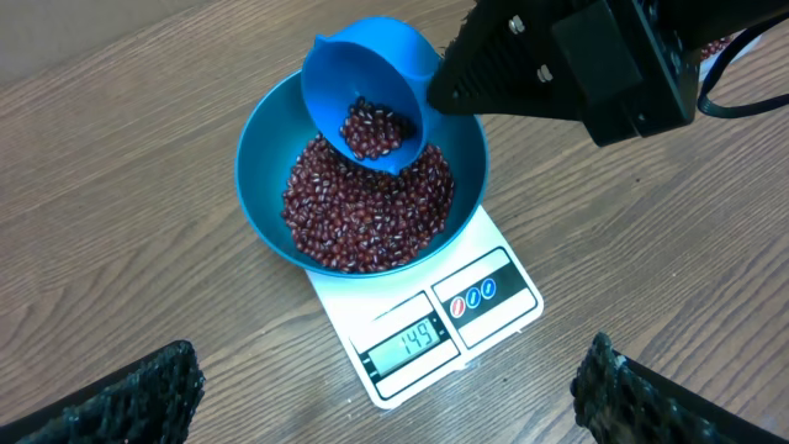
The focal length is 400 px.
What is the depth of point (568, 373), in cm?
30.9
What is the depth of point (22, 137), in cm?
39.6
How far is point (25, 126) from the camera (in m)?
0.40
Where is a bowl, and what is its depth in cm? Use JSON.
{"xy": [277, 133], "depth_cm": 30.1}
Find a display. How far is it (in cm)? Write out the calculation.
Location: (414, 341)
Edges: (373, 364), (434, 329)
Size in the image = sqrt((434 - 373)^2 + (364 - 329)^2) = 70 px
Real size ≈ 5.2 cm
Distance = focal length * real size / size in the image = 400 * 5.2 / 70 = 29.7 cm
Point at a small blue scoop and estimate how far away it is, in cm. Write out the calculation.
Location: (351, 61)
Edges: (307, 56), (438, 121)
Size in the image = sqrt((438 - 307)^2 + (121 - 56)^2) = 146 px
Real size ≈ 8.8 cm
Distance = focal length * real size / size in the image = 400 * 8.8 / 146 = 24.1 cm
